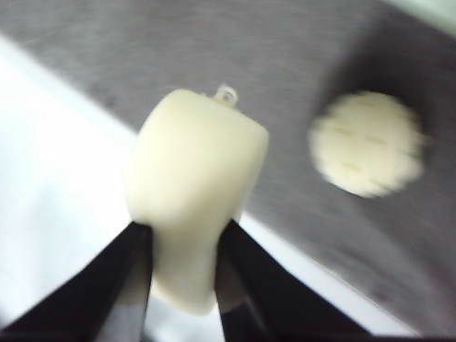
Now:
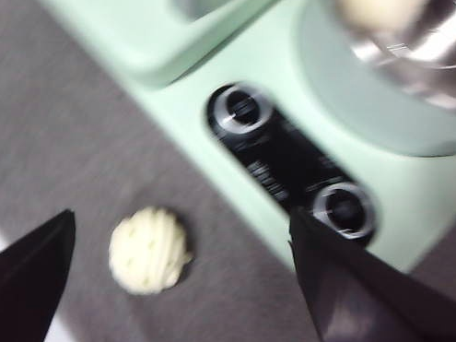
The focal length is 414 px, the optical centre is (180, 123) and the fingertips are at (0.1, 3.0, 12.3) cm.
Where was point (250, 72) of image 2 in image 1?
out of view
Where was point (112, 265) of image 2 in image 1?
[325, 170]
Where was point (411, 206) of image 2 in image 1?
out of view
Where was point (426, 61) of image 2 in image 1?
out of view
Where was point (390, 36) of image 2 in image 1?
out of view
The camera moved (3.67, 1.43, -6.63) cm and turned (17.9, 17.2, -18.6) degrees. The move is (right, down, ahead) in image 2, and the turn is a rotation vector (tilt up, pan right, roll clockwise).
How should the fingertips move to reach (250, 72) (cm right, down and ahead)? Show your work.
Same point in image 1: out of view, so can't triangulate
Depth by eye ≈ 29.1 cm
Right of the camera = (x - centre x) · depth / focal length = (250 - 180) · 29.1 / 414 = 4.9 cm
Down from the camera = (y - centre y) · depth / focal length = (72 - 123) · 29.1 / 414 = -3.6 cm
From the fingertips = (right, down, depth) - fingertips = (4.9, -3.6, 29.1) - (0.1, 3.0, 12.3) = (4.8, -6.6, 16.8) cm
Between the fingers? no
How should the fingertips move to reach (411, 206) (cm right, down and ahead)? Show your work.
Same point in image 1: out of view, so can't triangulate
Depth by eye ≈ 25.8 cm
Right of the camera = (x - centre x) · depth / focal length = (411 - 180) · 25.8 / 414 = 14.4 cm
Down from the camera = (y - centre y) · depth / focal length = (206 - 123) · 25.8 / 414 = 5.2 cm
From the fingertips = (right, down, depth) - fingertips = (14.4, 5.2, 25.8) - (0.1, 3.0, 12.3) = (14.3, 2.2, 13.5) cm
Between the fingers? no
